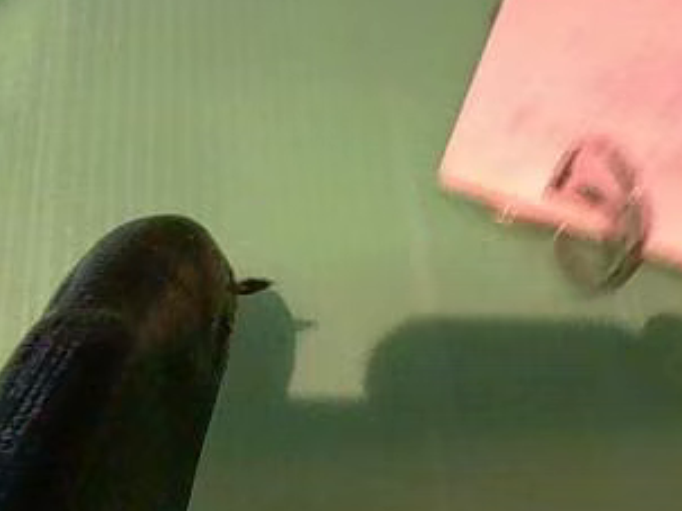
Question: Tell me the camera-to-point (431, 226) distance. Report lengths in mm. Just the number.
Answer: 151

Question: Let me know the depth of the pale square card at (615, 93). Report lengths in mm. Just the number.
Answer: 163

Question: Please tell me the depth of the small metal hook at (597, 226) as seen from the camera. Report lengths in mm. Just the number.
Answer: 151

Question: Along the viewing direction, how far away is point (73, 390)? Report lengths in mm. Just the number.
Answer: 69

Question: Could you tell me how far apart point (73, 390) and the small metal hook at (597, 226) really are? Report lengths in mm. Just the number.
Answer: 104

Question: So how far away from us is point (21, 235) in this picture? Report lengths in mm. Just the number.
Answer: 145

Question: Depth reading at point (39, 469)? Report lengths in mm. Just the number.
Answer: 63

